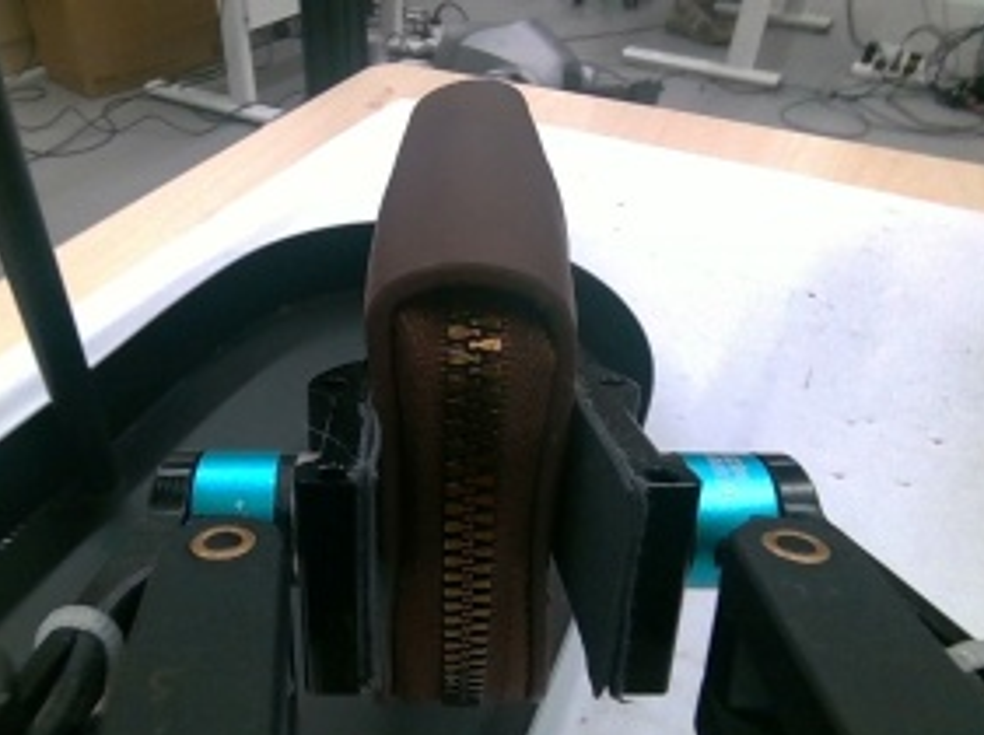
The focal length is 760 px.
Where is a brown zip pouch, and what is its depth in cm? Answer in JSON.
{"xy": [467, 306], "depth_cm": 8.1}
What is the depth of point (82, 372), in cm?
20.3
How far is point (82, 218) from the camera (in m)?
1.678
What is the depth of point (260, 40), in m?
2.334
